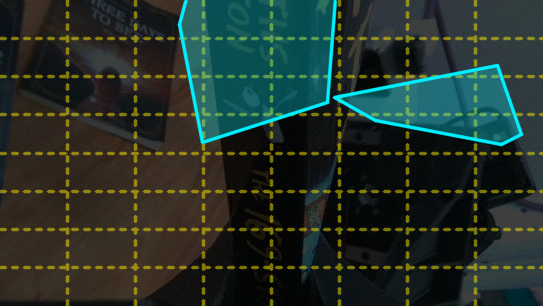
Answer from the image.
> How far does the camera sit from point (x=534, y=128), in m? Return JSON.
{"result_m": 0.662}
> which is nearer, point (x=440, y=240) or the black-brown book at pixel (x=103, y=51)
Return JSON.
{"result": "point (x=440, y=240)"}
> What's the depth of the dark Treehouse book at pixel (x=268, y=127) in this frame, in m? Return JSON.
{"result_m": 0.072}
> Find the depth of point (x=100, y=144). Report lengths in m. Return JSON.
{"result_m": 0.438}
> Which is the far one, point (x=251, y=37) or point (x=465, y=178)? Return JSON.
{"result": "point (x=465, y=178)"}
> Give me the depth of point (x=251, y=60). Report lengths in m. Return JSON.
{"result_m": 0.066}
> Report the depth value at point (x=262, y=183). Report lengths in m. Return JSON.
{"result_m": 0.080}
